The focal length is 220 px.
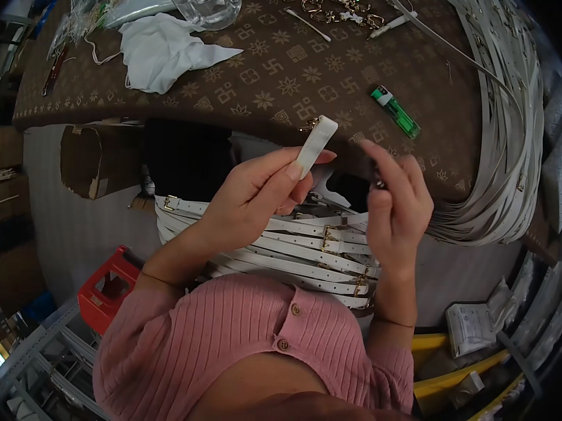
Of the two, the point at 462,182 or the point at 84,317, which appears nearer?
the point at 462,182

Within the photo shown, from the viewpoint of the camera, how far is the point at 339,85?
219 millimetres

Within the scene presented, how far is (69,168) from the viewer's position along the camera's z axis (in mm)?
573

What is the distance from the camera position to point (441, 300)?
4.053ft

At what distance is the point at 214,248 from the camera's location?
18.5 cm

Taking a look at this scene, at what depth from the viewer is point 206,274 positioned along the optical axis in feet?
1.036

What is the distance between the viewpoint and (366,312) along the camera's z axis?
1.133ft

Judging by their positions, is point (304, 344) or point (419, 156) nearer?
point (304, 344)

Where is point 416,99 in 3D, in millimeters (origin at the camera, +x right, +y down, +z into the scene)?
(184, -147, 218)

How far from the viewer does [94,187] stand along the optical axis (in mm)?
574

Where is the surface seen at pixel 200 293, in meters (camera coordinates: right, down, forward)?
(-0.088, 0.093, 0.215)

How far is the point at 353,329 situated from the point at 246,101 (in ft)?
0.973

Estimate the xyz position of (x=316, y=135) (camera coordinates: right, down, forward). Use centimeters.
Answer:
(2.7, -5.6, 15.4)

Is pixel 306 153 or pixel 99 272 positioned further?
pixel 99 272

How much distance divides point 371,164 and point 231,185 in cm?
11.0

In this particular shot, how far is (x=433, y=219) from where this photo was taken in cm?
36.6

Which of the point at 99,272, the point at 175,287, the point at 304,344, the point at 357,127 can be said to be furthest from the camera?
the point at 99,272

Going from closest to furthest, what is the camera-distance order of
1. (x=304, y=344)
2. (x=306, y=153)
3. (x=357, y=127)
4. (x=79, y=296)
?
(x=306, y=153) < (x=304, y=344) < (x=357, y=127) < (x=79, y=296)

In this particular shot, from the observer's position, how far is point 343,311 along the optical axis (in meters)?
0.235

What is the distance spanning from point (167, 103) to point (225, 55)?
95mm

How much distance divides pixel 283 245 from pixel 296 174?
15.7 centimetres

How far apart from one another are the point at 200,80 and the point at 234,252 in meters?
0.240

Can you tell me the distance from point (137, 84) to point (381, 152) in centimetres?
29.1
